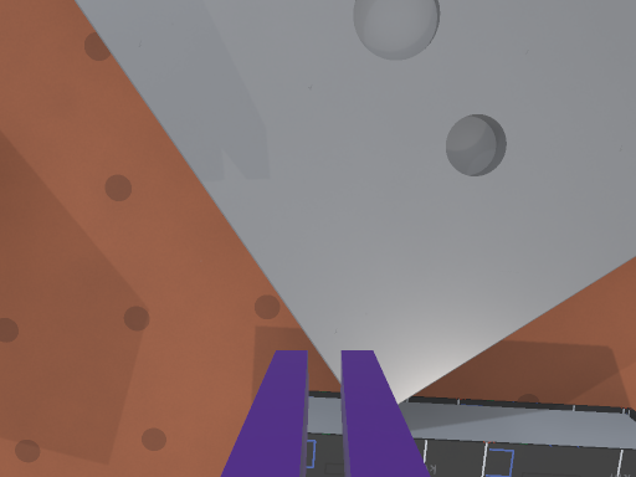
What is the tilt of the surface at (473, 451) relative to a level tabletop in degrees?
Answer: 0 deg
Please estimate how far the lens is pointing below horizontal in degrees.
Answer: 81 deg
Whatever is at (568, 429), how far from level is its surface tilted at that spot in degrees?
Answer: 90 deg
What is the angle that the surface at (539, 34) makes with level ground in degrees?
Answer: 0 deg
